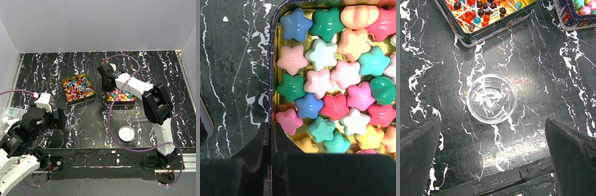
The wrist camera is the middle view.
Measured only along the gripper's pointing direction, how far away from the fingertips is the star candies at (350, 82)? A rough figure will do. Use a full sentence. Measured along the approach axis, the fingertips are short of the star candies at (350, 82) by 24 mm.
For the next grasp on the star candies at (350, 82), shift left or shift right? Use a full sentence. Horizontally, the star candies at (350, 82) is offset from the gripper to the right.
